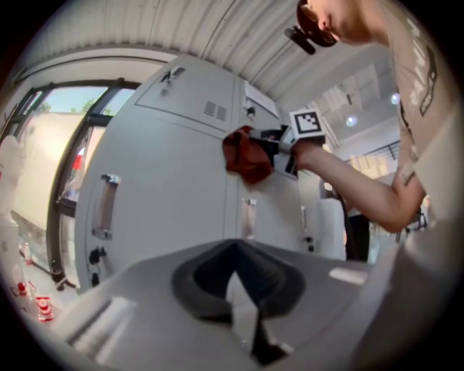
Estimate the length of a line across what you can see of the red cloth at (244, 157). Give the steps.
Physical size ~ 13.9 cm
Edges: (231, 133), (257, 181)
Size in pixels = sqrt((257 - 231)**2 + (181 - 133)**2) = 55 px
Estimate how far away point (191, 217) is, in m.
0.192
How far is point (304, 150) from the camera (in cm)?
20.5
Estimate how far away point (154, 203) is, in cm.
16.3
